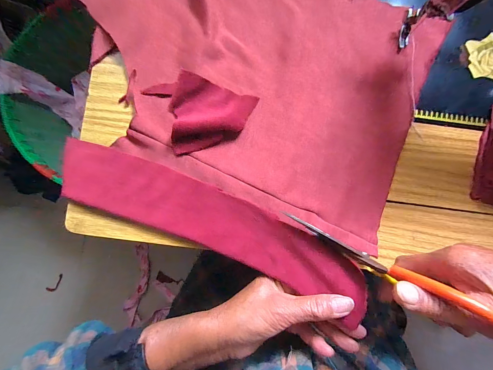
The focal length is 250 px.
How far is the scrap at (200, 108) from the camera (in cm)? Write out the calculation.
Edge pixels: (170, 142), (258, 99)
Actual span ≈ 10.1 cm
Span in pixels = √((258 − 170)² + (142 − 99)²) = 98 px
Distance = focal length × actual span ÷ span in pixels = 250 × 10.1 ÷ 98 = 25.8 cm
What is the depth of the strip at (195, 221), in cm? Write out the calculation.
Edge pixels: (63, 156), (366, 295)
Actual span ≈ 33.3 cm
Span in pixels = √((366 − 63)² + (295 − 156)²) = 333 px
Distance = focal length × actual span ÷ span in pixels = 250 × 33.3 ÷ 333 = 25.0 cm
